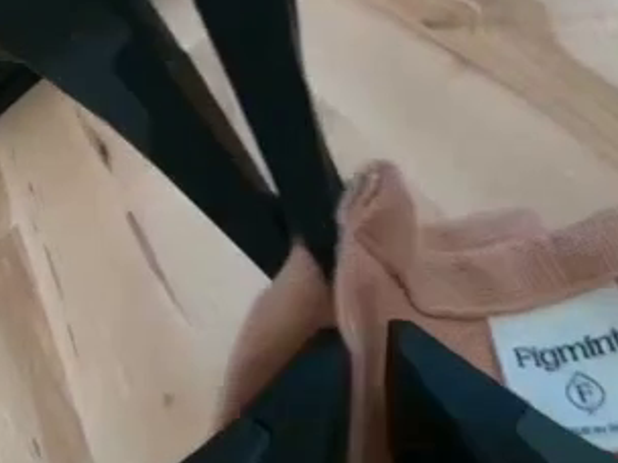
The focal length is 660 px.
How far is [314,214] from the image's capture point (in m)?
0.110

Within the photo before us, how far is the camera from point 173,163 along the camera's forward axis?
0.107 meters

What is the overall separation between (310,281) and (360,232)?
12mm

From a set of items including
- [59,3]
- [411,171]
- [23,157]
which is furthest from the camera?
[23,157]

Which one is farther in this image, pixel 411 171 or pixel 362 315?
pixel 411 171

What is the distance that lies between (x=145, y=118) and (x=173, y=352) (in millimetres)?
123

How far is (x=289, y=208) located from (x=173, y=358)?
11.8cm

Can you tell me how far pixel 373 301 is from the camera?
115mm

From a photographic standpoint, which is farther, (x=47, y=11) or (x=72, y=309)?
(x=72, y=309)

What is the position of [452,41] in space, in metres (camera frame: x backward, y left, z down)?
(-0.226, -0.049, -0.065)

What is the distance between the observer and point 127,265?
0.243 m

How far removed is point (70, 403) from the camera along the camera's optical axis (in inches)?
8.70

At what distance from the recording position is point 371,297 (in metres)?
0.114

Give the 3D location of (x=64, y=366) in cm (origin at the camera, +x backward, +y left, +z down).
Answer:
(-23.1, 8.6, 4.8)

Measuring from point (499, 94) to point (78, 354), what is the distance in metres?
0.167

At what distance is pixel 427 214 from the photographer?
0.639ft

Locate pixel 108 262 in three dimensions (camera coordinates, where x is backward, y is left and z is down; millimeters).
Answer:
(-248, 76, 12)

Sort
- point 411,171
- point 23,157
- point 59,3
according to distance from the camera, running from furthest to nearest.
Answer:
point 23,157 → point 411,171 → point 59,3

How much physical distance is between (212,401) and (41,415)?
0.070m

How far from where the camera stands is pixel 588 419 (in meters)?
0.110

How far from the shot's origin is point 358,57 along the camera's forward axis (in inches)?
9.57

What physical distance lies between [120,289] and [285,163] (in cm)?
14.9
